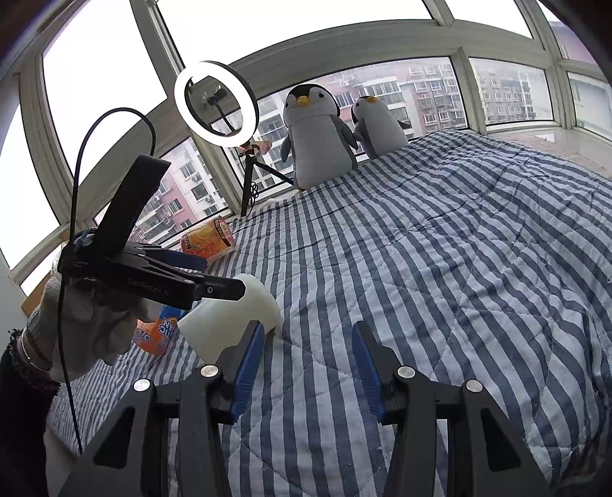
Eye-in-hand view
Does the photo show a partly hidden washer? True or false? false
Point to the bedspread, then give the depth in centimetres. 459,267, 21.3cm
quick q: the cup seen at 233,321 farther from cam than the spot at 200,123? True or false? false
